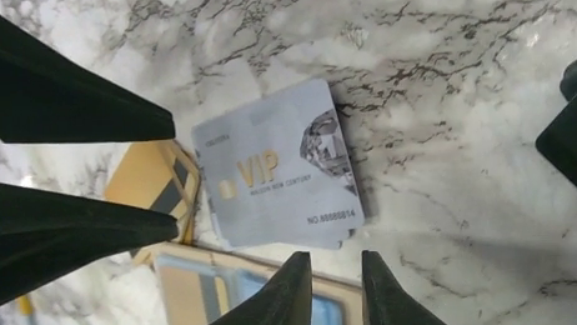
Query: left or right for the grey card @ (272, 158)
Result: left
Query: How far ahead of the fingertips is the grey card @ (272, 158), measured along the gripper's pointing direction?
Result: 2.3 inches
